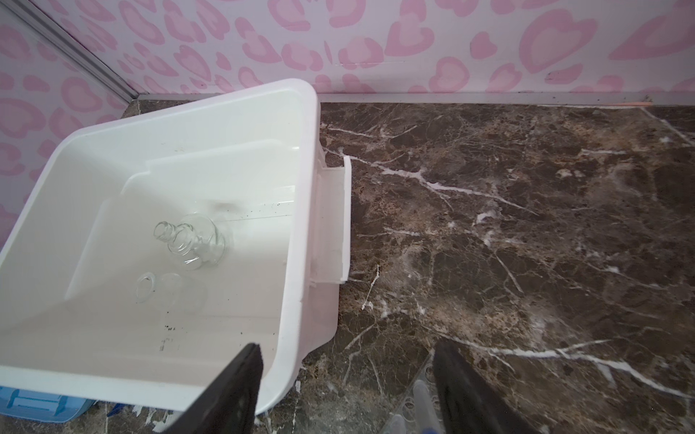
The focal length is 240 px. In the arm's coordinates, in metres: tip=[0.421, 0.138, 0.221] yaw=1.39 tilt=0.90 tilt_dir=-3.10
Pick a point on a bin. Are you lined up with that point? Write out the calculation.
Bin: at (305, 150)
Going straight down, the gripper lands at: (391, 338)
Gap right in the image ~ -0.038 m
Gap up in the image ~ 0.126 m
Image right, in the arm's axes = (cos(yaw), sin(yaw)) = (cos(1.39), sin(1.39)) = (0.180, 0.984)
Image up, in the arm's axes = (-sin(yaw), cos(yaw)) = (-0.984, 0.180)
Move = gap right * image right + gap up * image up = -0.038 * (0.180, 0.984) + 0.126 * (-0.984, 0.180) = (-0.131, -0.015) m
Goal = tip + move = (0.421, 0.138) + (-0.131, -0.015) = (0.290, 0.123) m
Distance to move = sqrt((-0.131)**2 + (-0.015)**2) = 0.132 m
Lined up (within 0.02 m)? 0.132 >= 0.02, so no
